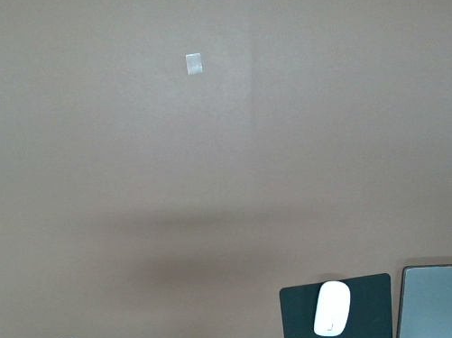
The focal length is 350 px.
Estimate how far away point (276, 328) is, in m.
0.67
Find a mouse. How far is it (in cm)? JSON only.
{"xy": [332, 307], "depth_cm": 64.2}
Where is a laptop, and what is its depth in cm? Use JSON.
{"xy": [445, 315], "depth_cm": 64.9}
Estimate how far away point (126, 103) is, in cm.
57.4
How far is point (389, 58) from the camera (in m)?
0.55
